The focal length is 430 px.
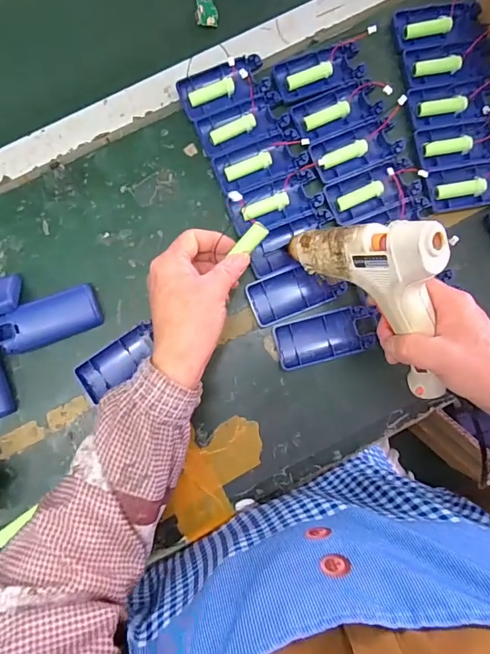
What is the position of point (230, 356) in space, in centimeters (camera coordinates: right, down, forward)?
(-1.5, 2.9, 43.4)

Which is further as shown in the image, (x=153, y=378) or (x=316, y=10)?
(x=316, y=10)

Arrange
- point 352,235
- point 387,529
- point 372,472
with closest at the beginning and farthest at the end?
point 387,529, point 352,235, point 372,472

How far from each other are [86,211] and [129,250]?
62mm

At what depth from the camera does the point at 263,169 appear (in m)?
0.434

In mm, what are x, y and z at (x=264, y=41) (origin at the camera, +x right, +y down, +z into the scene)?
(21, -309, 441)

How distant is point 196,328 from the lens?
0.318 meters

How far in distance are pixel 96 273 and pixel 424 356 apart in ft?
1.036

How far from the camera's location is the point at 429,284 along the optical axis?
1.095 ft

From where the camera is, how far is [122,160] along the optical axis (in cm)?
44.0

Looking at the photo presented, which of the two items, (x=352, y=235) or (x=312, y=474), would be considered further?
(x=312, y=474)

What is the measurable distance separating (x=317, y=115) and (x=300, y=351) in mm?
244

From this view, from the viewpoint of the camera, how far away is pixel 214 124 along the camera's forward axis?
43.1 centimetres

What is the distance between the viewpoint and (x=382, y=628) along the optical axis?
224 mm

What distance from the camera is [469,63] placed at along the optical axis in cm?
43.9

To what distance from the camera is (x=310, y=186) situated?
43.2 centimetres

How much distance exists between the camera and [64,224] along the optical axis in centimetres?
43.7

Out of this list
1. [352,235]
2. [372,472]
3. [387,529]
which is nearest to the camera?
[387,529]

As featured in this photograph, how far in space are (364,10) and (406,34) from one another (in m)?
0.055

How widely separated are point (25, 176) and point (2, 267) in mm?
99

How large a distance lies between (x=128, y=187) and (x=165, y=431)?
0.260 m

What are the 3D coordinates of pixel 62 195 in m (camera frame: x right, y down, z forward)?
(-0.191, -0.138, 0.438)
